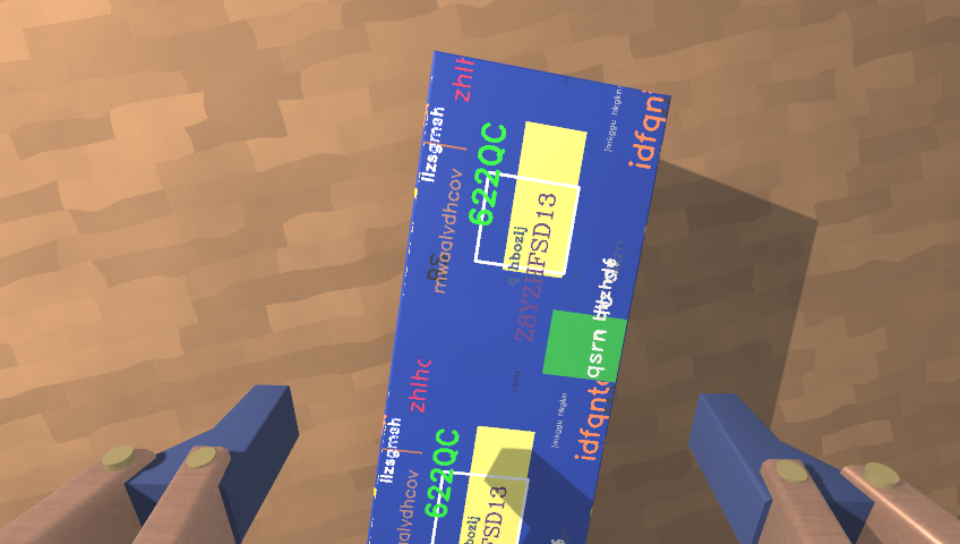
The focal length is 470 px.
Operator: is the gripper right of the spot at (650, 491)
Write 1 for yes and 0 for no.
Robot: 0
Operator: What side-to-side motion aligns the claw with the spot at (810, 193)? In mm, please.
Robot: Right 161 mm
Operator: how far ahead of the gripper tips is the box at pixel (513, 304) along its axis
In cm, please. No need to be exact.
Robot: 5 cm
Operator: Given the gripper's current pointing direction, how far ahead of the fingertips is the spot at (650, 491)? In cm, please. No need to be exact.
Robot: 10 cm
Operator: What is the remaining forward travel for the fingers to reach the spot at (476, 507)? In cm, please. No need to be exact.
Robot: 3 cm
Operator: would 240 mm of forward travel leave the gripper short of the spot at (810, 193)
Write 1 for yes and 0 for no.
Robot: 0
